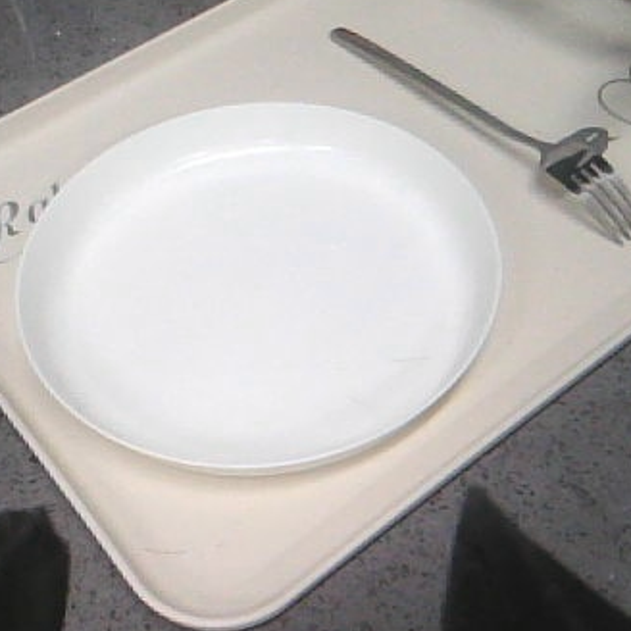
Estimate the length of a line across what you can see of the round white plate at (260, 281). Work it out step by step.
Actual size ≈ 18.3 cm
Edges: (18, 288), (499, 288)
Apparent size = 499 - 18 = 481 px
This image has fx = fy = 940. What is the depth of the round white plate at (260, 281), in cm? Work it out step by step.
Distance from the camera = focal length * actual size / apparent size = 940 * 18.3 / 481 = 35.8 cm
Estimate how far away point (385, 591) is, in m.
0.300
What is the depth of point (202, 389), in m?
0.348
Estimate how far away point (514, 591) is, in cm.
10.1
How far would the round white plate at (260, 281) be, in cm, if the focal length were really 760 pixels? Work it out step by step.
Distance from the camera = focal length * actual size / apparent size = 760 * 18.3 / 481 = 28.9 cm
